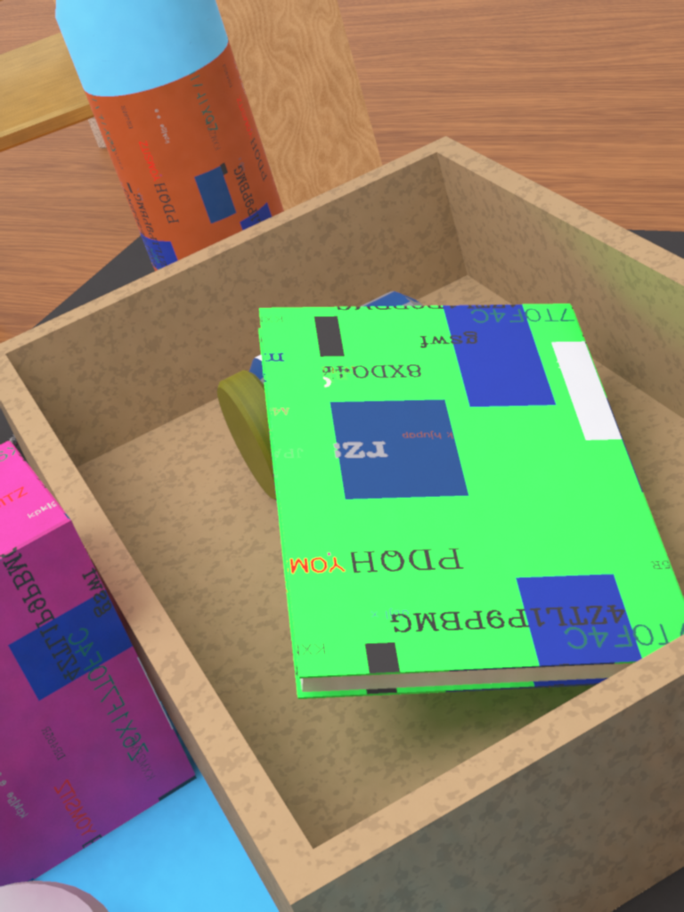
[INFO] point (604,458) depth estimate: 535 millimeters
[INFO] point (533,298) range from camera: 688 millimeters
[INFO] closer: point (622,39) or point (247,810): point (247,810)
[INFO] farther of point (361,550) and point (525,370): point (525,370)
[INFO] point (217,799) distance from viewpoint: 488 millimeters
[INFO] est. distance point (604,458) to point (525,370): 57 millimeters
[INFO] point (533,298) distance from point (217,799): 310 millimeters
